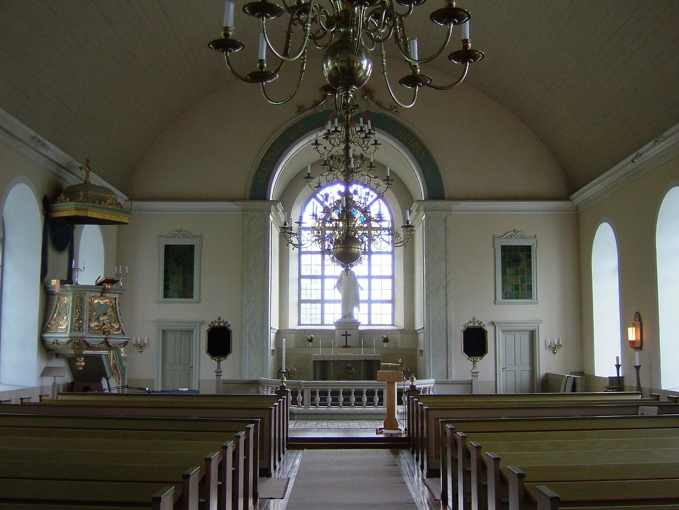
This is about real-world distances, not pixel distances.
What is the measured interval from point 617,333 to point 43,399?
33.6ft

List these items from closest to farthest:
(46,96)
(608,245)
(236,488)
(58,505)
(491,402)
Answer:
(58,505), (236,488), (491,402), (46,96), (608,245)

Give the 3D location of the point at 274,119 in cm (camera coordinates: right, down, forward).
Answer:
(-139, -289, 1449)

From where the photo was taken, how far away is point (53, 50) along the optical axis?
944cm

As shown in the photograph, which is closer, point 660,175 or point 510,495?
point 510,495

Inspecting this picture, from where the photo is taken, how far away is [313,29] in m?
13.6

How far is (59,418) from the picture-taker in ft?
17.5

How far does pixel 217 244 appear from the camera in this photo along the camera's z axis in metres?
14.2

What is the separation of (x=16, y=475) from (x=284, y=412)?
4698 millimetres

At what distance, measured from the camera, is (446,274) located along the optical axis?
14094 mm

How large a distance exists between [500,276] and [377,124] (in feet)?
13.6

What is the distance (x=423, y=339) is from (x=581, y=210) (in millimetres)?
4375

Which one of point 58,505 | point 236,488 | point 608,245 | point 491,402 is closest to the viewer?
point 58,505

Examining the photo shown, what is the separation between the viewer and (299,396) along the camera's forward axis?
11.6 m

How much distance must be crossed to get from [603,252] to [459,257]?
2812 millimetres

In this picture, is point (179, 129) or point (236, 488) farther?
point (179, 129)

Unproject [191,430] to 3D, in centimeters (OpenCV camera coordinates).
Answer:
(-114, 136, 523)

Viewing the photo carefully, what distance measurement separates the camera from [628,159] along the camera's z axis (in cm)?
1115

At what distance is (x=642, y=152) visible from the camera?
10.7m

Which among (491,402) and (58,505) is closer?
(58,505)

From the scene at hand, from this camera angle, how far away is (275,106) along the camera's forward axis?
14492 mm

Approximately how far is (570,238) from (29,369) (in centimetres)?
1056

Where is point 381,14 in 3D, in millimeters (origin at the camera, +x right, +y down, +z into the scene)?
(325, -1881, 5293)
